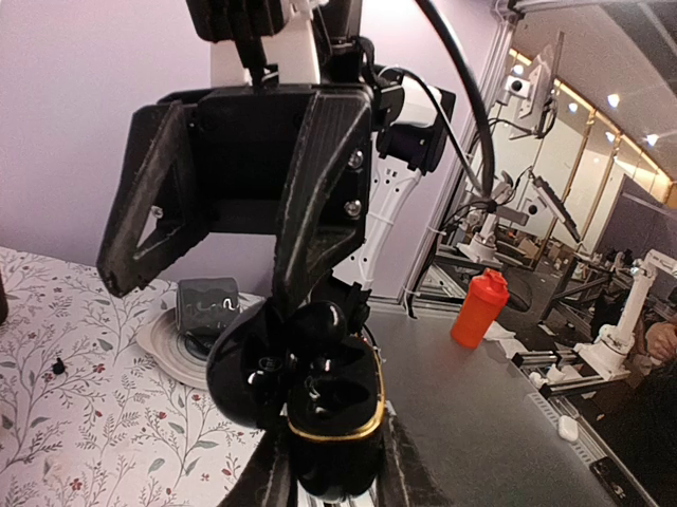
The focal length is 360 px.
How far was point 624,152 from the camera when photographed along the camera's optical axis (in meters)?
3.614

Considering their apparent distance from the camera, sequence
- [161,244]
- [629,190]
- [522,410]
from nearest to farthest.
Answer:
1. [161,244]
2. [522,410]
3. [629,190]

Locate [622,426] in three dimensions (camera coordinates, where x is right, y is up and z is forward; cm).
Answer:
(65.3, -40.4, 56.9)

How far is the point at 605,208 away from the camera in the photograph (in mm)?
3851

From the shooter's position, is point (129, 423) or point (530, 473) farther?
point (530, 473)

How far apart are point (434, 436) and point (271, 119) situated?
49.9cm

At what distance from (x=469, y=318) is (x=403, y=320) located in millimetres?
145

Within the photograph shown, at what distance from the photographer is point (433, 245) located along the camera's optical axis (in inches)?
31.11

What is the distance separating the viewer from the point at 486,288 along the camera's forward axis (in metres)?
0.694

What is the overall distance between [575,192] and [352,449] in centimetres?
498.0

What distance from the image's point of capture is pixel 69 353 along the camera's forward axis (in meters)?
0.392

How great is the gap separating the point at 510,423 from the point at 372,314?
364 millimetres

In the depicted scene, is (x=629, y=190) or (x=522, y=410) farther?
(x=629, y=190)

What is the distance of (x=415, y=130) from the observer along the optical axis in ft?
1.575

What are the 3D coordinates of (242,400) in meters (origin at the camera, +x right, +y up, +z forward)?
(-0.021, -0.034, 0.074)

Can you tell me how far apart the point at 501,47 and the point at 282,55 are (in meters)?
0.693

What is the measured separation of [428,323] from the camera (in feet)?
2.631

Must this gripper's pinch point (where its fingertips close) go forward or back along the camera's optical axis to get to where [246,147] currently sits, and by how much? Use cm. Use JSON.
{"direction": "forward", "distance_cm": 5.0}

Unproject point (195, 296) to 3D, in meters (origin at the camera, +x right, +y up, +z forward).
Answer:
(-0.199, -0.068, 0.486)

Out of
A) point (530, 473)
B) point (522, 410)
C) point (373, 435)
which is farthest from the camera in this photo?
point (522, 410)

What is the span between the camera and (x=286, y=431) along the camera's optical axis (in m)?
0.075

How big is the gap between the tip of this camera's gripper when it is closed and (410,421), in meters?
0.463

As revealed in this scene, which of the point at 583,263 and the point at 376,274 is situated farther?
the point at 583,263

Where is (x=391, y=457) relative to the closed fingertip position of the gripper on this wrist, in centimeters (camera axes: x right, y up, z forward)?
(1.2, 0.6, -2.5)

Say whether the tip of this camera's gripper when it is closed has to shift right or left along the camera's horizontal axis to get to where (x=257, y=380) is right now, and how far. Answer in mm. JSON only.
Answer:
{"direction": "left", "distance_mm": 18}

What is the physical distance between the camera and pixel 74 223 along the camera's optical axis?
1.965ft

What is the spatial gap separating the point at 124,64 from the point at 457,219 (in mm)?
747
